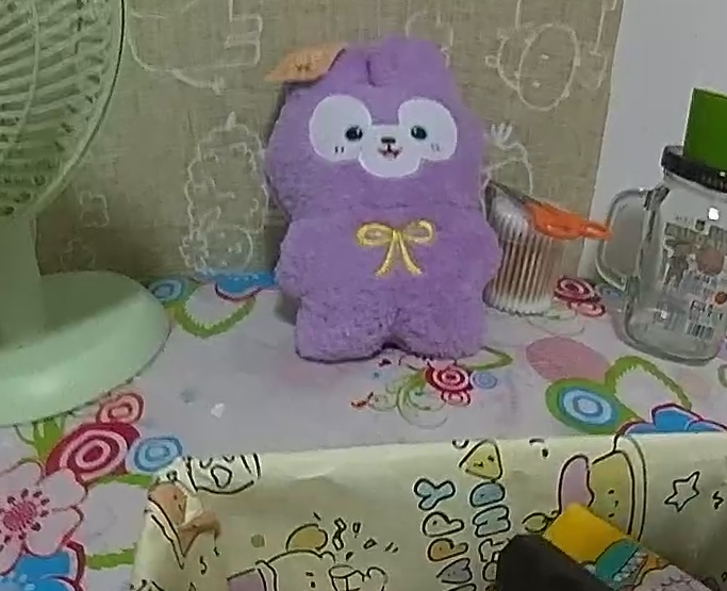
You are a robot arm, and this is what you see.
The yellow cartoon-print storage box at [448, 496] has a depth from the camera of 17.4 cm.
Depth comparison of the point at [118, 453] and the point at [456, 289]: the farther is the point at [456, 289].
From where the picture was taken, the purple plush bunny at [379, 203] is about 38.1 cm away.
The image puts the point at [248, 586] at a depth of 17.9 cm.
